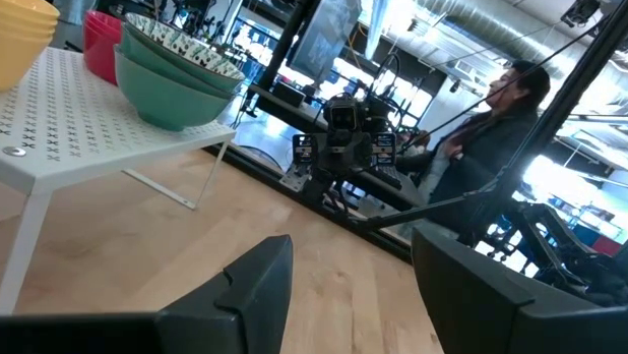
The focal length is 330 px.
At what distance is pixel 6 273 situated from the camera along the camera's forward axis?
194 millimetres

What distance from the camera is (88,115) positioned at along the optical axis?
0.915ft

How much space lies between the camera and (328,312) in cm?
42.8

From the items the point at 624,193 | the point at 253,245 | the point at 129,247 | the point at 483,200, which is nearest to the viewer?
the point at 129,247

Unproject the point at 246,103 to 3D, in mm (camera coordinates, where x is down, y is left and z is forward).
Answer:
(-274, 251, 1234)

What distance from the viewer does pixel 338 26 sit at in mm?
1427

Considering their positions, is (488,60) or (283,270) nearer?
(283,270)

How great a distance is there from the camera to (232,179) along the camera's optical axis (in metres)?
0.683

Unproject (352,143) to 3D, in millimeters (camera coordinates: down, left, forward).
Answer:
(-54, -63, 540)

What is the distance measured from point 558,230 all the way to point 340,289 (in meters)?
0.626

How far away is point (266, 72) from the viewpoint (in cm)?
117.5

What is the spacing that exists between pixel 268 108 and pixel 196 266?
0.880 m

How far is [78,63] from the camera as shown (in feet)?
1.269

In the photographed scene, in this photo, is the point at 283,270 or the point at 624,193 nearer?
the point at 283,270

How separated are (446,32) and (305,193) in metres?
4.610

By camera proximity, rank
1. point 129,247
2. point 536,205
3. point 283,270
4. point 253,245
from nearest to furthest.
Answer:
point 283,270 < point 129,247 < point 253,245 < point 536,205

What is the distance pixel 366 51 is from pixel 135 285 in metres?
4.916

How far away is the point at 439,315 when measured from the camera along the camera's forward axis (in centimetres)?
8.6

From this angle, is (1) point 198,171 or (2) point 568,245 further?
(2) point 568,245

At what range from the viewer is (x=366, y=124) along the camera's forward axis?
0.614m

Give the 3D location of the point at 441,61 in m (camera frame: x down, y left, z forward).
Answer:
(-1.635, -1.810, 4.642)

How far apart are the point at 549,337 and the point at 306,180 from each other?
74.1cm

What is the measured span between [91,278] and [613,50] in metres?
0.934
